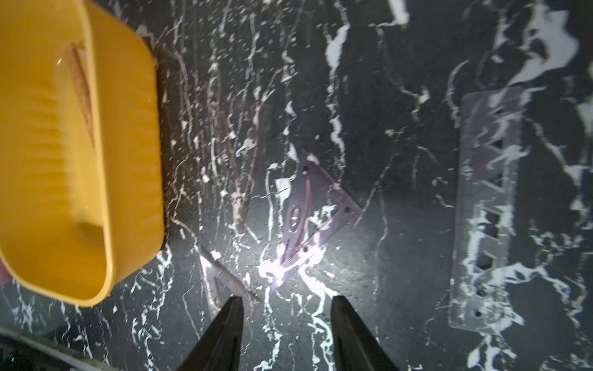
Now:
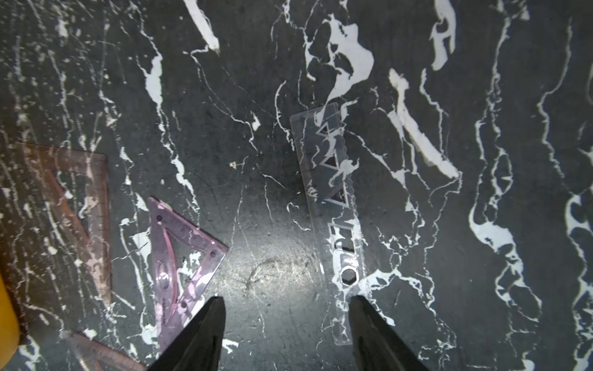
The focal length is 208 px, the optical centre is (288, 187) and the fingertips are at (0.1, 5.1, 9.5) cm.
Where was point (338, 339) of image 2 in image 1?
[453, 322]
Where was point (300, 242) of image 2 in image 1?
[439, 217]
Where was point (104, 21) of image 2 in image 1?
out of view
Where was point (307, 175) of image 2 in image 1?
[465, 154]
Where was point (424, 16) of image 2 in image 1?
out of view
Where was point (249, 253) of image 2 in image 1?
[381, 216]
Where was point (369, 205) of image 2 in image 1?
[528, 195]
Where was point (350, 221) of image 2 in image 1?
[501, 207]
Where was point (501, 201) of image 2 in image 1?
out of view
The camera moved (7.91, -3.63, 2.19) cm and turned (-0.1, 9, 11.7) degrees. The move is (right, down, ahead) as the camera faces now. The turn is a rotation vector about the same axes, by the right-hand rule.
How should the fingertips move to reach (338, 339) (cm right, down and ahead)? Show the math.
In image 1: (453, 322)
Lens distortion: small
Without the rotation = (453, 322) rotated by (0.1, -9, -11.7) degrees = (426, 278)
Shift in x = 426 - 338 = 88 px
Pixels from centre = 426 - 288 = 138 px
Depth = (focal length * move right - pixels from centre * move ahead) / shift = (208 * 7.91 - 138 * 2.19) / 88 = (1645.28 - 302.22) / 88 = 1343.06 / 88 = 15.3 cm
Right of the camera ≈ 3.8 cm
Down from the camera ≈ 10.5 cm
From the fingertips = (right, down, depth) - fingertips = (3.8, 10.5, 15.3) - (0.1, 5.1, 9.5) = (3.7, 5.4, 5.8) cm
Between the fingers? no
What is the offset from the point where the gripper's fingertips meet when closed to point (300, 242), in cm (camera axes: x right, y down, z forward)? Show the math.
In image 1: (439, 217)
Lens distortion: small
Without the rotation = (439, 217) rotated by (0.1, -9, -11.7) degrees = (397, 189)
Shift in x = 397 - 300 = 97 px
Pixels from centre = 397 - 288 = 109 px
Depth = (focal length * move right - pixels from centre * move ahead) / shift = (208 * 7.91 - 109 * 2.19) / 97 = (1645.28 - 238.71) / 97 = 1406.57 / 97 = 14.5 cm
Right of the camera ≈ 0.9 cm
Down from the camera ≈ 3.5 cm
From the fingertips = (right, down, depth) - fingertips = (0.9, 3.5, 14.5) - (0.1, 5.1, 9.5) = (0.8, -1.6, 5.0) cm
Between the fingers? no
